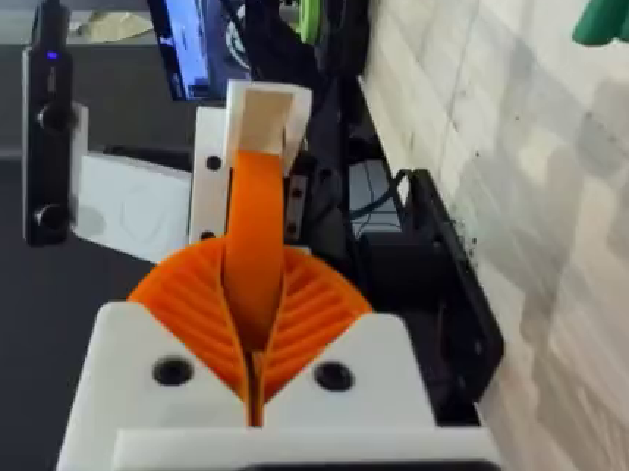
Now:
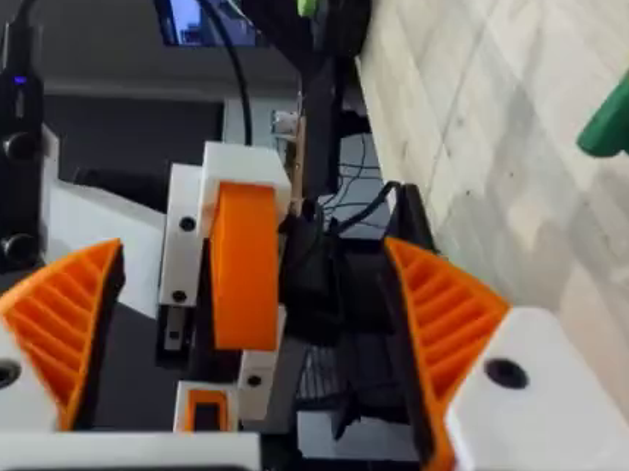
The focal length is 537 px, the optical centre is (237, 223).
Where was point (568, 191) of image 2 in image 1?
[572, 113]
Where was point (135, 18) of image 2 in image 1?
[143, 83]
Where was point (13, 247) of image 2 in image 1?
[45, 216]
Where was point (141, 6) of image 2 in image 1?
[150, 73]
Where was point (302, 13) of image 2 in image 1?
[305, 41]
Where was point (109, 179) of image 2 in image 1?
[135, 151]
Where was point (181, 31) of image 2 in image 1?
[188, 86]
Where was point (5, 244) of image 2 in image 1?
[37, 215]
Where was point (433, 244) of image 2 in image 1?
[448, 217]
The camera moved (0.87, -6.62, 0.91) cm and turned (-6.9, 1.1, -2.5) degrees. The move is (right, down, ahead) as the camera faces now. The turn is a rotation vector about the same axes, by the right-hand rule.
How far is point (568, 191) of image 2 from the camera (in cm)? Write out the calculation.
Same point in image 1: (572, 113)
Lens distortion: small
Corrected for the turn = (572, 113) rotated by (6.9, -1.1, 2.5) degrees = (574, 60)
Shift in y = 60 − 191 = -131 px
Pixels from centre = 60 − 223 = -163 px
Depth = (focal length × move down − pixels from centre × move ahead) ÷ shift = (537 × (-6.62) − (-163) × 0.91) ÷ (-131) = (-3554.94 − (-148.33)) ÷ (-131) = -3406.61 ÷ (-131) = 26.0 cm
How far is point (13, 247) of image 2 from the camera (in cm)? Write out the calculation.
Same point in image 1: (45, 216)
Lens distortion: small
Corrected for the turn = (45, 216) rotated by (6.9, -1.1, 2.5) degrees = (33, 142)
Shift in y = 142 − 247 = -105 px
Pixels from centre = 142 − 223 = -81 px
Depth = (focal length × move down − pixels from centre × move ahead) ÷ shift = (537 × (-6.62) − (-81) × 0.91) ÷ (-105) = (-3554.94 − (-73.71)) ÷ (-105) = -3481.23 ÷ (-105) = 33.2 cm
